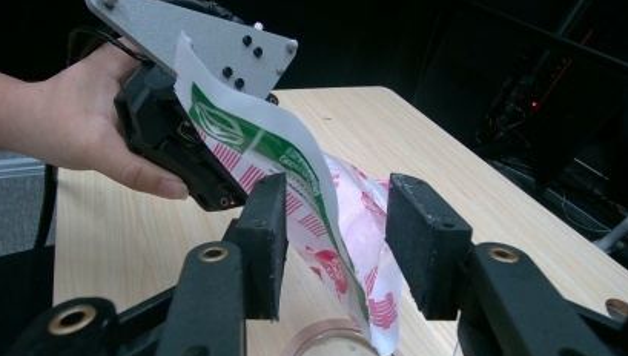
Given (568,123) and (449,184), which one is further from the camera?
(568,123)

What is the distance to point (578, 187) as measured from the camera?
1.830 m

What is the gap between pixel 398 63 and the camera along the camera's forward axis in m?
1.603

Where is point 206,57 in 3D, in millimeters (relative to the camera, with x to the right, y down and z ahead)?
(-44, -49, 136)

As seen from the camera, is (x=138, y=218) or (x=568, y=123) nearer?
(x=138, y=218)

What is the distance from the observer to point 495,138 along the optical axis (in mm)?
1865

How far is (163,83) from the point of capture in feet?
0.545

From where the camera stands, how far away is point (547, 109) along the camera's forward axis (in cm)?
178.7

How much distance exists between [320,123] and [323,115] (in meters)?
0.030

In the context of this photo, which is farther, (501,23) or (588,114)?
(588,114)

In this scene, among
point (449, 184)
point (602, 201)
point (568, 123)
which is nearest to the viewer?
point (449, 184)

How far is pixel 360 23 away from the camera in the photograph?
4.978 ft

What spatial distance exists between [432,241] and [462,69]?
164.4 cm

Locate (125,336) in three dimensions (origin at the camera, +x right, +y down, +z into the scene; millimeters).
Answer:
(-35, 29, 60)

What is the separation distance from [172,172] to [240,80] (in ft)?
0.252

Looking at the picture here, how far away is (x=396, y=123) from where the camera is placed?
0.611 meters

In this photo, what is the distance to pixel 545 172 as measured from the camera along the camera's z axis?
1.561m

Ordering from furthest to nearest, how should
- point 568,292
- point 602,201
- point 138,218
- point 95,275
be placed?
point 602,201 > point 568,292 > point 138,218 > point 95,275

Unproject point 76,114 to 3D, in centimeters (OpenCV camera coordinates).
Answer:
(-13.5, -3.6, 18.6)

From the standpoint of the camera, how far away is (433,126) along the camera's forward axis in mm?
635

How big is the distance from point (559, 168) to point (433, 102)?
0.617 metres

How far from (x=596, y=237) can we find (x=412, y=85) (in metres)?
1.119

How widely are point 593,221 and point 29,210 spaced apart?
2.376 m
